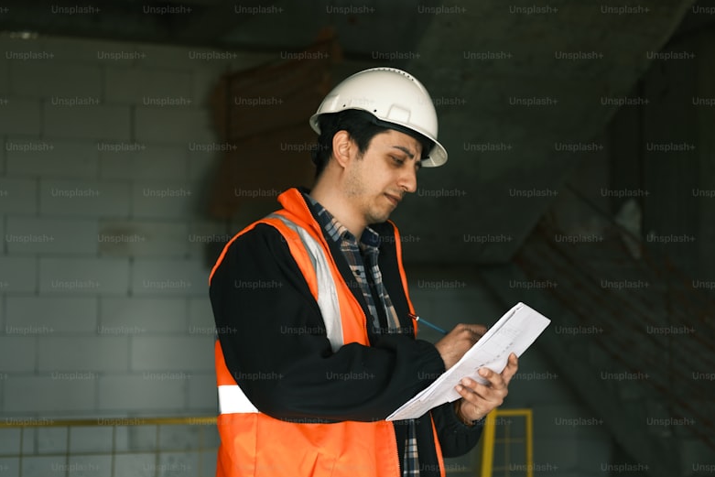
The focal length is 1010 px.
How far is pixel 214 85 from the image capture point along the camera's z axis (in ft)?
24.9

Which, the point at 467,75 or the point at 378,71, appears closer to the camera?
the point at 378,71

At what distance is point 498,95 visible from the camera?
19.3 feet

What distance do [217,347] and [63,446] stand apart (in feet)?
16.9

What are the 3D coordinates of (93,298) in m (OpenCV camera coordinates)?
(-1.92, 0.43, 7.29)

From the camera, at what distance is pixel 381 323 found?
2628 mm

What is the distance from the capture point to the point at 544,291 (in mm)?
7434

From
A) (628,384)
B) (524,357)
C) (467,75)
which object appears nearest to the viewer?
(467,75)

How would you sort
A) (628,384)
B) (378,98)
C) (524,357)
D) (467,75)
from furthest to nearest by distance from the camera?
(524,357), (628,384), (467,75), (378,98)

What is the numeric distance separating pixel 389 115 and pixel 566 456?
246 inches

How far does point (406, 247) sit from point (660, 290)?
2.10 metres

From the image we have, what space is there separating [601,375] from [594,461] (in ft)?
5.33

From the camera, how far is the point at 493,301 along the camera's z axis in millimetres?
8220

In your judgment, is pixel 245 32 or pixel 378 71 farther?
pixel 245 32

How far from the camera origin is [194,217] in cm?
754

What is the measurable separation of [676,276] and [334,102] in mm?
5419

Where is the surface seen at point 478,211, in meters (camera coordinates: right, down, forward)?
(0.81, -0.18, 6.73)

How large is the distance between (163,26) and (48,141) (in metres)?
1.19

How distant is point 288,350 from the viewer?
86.6 inches

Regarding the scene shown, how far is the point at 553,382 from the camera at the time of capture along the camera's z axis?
8392mm

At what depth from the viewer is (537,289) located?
293 inches

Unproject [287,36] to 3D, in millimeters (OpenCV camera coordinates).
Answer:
(-523, -1499, 7478)

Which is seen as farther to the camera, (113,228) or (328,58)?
(113,228)
